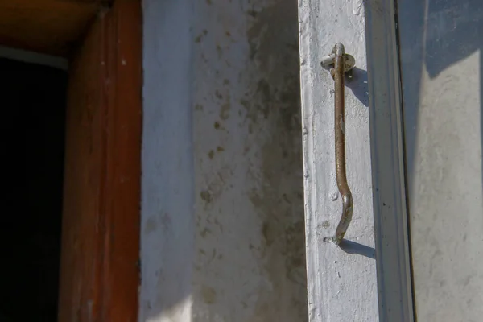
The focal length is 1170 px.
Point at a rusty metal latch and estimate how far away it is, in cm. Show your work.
Position in the image: (340, 134)
Edges: (338, 43), (340, 242)
Apparent size = √((340 − 338)² + (242 − 43)²) = 199 px
Actual size ≈ 12.0 cm
Distance = focal length × actual size ÷ apparent size = 1170 × 12.0 ÷ 199 = 70.6 cm
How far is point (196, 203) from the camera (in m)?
0.85
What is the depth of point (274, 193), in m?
0.90
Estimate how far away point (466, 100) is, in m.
0.73
